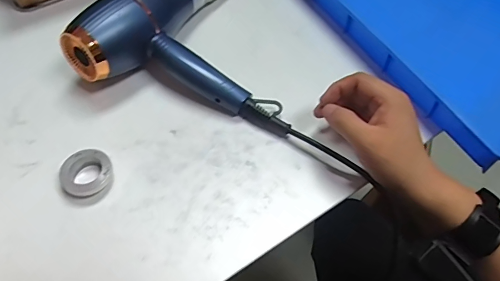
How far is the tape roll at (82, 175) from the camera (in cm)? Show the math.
Opposite edges: (59, 173), (112, 173)
Actual span ≈ 5.4 cm
Apparent span = 112 - 59 = 53 px
Focal length ≈ 410 px
Depth = focal length × actual span / apparent span = 410 × 5.4 / 53 = 41.8 cm
